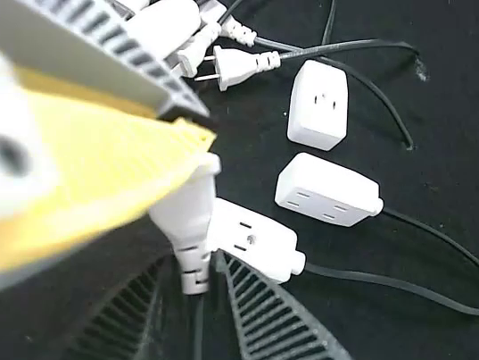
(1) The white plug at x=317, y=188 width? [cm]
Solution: 3.2 cm
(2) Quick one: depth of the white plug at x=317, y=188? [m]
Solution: 0.206 m
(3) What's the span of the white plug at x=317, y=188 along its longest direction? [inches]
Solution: 2.2 in
